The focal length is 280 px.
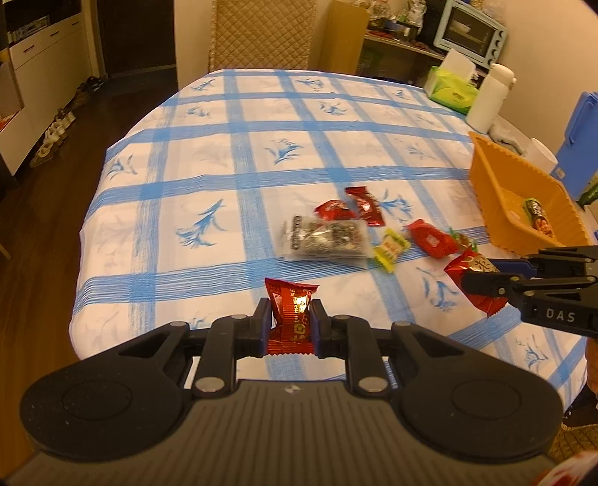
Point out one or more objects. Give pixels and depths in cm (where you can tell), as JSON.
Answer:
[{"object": "white bottle", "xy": [489, 98], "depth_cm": 47.6}, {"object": "dark green packet", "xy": [538, 218]}, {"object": "small red snack packet", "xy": [289, 312], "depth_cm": 15.0}]

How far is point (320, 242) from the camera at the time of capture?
0.25m

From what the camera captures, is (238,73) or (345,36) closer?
(238,73)

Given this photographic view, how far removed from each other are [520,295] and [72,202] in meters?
1.71

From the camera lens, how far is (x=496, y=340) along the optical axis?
0.23 m

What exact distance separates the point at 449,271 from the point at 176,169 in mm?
316

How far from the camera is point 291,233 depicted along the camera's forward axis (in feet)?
0.84

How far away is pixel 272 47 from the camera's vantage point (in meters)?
0.98

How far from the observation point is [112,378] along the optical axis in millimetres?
53

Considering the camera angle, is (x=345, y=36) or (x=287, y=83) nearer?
(x=287, y=83)

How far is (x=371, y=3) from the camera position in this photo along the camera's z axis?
2.887 ft

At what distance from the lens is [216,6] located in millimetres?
782

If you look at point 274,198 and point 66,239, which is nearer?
point 274,198

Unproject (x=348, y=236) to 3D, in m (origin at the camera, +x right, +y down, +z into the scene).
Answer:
(0.053, 0.000, 0.258)

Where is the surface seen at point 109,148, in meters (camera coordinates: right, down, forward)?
(-0.286, -0.138, 0.354)

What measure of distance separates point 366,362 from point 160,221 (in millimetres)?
258

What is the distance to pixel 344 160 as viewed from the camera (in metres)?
0.36

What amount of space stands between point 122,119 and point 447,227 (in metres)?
2.17
